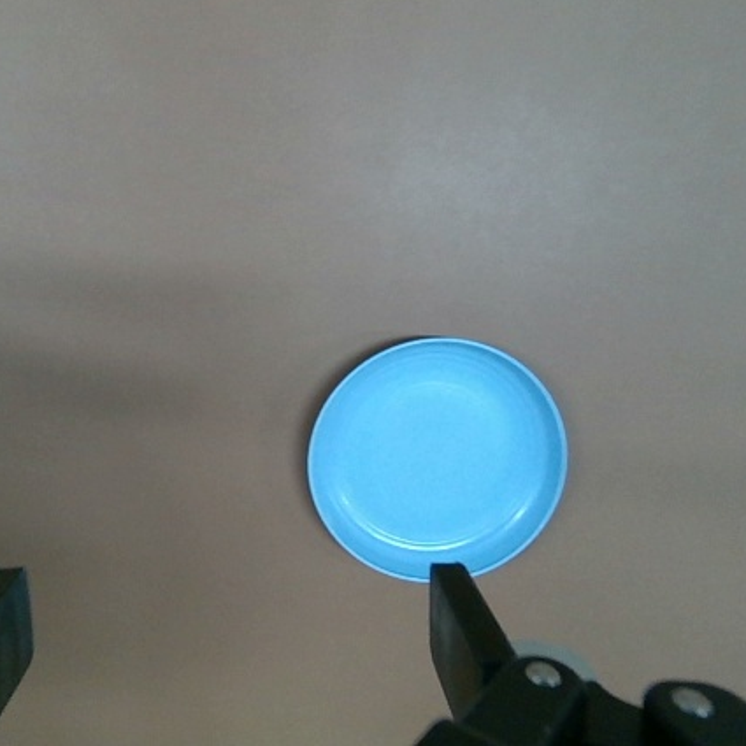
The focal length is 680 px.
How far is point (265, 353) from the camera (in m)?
0.535
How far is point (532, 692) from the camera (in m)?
0.099
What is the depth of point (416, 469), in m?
0.541
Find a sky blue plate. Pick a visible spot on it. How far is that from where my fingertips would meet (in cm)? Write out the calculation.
Where the fingertips would meet: pixel (231, 574), depth ≈ 16.4 cm
Sky blue plate: pixel (437, 457), depth ≈ 53.9 cm
Ahead = object depth - fingertip depth = 53.9 - 16.4 = 37.5 cm
Right of the fingertips ≈ 13.9 cm
Down from the fingertips ≈ 4.3 cm
Distance = sqrt(ahead^2 + right^2 + down^2) = sqrt(37.5^2 + 13.9^2 + 4.3^2) = 40.2 cm
